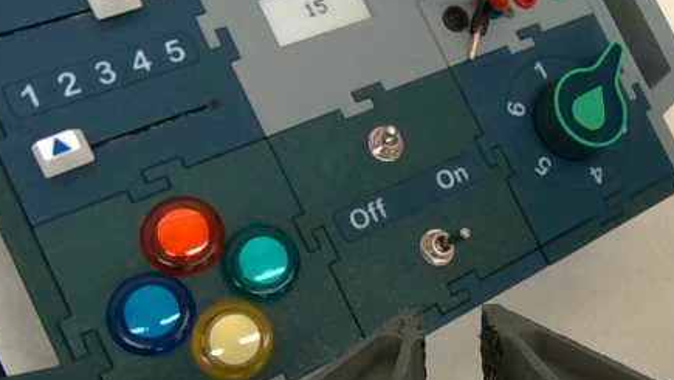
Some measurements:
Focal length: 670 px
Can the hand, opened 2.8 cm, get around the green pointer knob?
No
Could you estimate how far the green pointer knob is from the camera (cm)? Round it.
33 cm or so.
